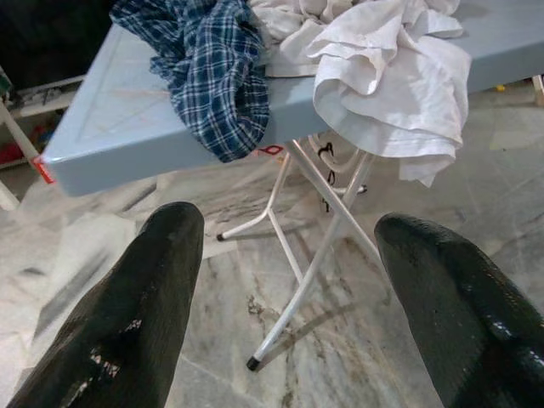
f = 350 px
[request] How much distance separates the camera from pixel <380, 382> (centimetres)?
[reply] 84.5 centimetres.
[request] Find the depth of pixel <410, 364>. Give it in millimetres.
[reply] 866 millimetres.
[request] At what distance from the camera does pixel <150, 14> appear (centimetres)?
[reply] 42.2 centimetres.
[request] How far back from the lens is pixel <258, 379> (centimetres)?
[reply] 89.0 centimetres.
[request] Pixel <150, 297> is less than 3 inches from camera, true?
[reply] Yes.
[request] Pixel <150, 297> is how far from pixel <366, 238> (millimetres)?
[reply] 780 millimetres.
